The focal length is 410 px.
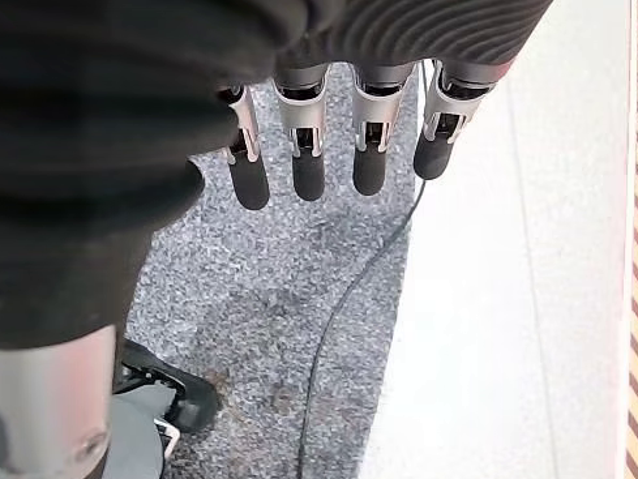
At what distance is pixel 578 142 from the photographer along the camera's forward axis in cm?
75.2

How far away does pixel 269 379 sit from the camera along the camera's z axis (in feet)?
1.653

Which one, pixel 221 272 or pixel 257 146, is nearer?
pixel 257 146

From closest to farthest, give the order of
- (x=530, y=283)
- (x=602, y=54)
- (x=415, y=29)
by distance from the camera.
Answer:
(x=415, y=29) < (x=530, y=283) < (x=602, y=54)

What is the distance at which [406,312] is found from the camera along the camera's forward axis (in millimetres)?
577

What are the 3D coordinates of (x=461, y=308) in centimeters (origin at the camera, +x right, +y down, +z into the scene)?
(21.4, 10.4, 60.3)

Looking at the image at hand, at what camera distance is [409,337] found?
22.38 inches

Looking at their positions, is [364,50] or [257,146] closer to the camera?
[364,50]

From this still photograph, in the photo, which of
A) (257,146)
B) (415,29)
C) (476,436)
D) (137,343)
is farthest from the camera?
(476,436)

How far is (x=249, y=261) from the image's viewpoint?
533mm

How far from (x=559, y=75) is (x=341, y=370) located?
0.676 meters

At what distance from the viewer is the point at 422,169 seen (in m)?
0.174

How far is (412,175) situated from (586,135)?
384mm

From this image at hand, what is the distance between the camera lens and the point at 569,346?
0.637 m

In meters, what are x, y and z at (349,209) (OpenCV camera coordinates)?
(0.044, -0.041, 0.587)

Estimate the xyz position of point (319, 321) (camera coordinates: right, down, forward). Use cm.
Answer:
(0.1, 11.0, 53.6)

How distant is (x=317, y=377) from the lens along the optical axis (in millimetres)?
518

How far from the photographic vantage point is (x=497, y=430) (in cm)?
56.9

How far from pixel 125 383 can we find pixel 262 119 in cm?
37.3

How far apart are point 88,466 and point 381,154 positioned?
0.455ft

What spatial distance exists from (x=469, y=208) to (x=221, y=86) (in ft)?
2.103

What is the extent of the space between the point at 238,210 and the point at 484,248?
0.382m
